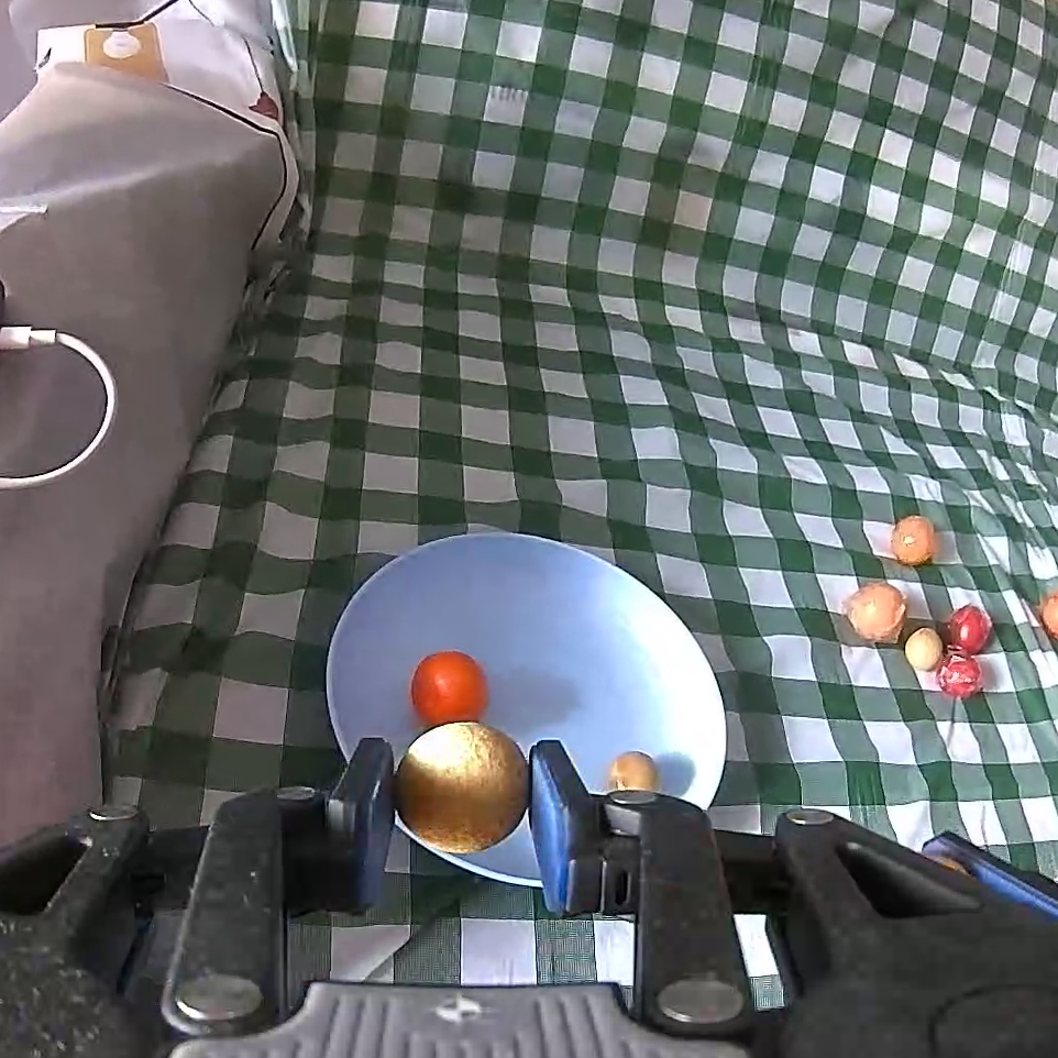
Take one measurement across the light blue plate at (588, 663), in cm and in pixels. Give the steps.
Real size ≈ 19.7 cm
Edges: (335, 629), (717, 687)
Size in pixels = √((717 − 335)² + (687 − 629)²) = 386 px
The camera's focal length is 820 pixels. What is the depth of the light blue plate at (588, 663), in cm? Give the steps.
Distance from the camera = focal length × real size / size in pixels = 820 × 19.7 / 386 = 41.8 cm
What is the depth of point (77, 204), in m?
0.339
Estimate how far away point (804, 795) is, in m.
0.398
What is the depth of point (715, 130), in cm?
61.8
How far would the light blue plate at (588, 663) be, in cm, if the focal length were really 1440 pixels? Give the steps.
Distance from the camera = focal length × real size / size in pixels = 1440 × 19.7 / 386 = 73.5 cm
